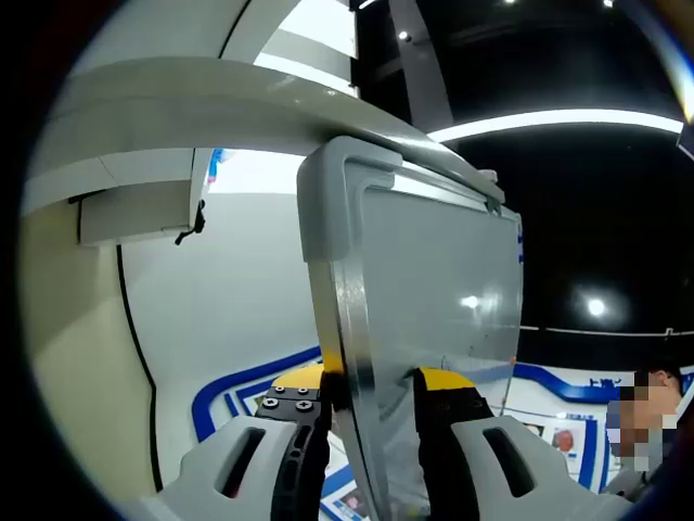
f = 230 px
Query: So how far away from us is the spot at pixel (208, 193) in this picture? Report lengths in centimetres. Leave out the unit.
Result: 124
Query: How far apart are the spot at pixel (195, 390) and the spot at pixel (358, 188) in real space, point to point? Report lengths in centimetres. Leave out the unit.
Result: 182
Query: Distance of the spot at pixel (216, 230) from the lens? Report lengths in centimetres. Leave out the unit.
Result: 131
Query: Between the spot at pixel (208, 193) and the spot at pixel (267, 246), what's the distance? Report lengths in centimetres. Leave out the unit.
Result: 60
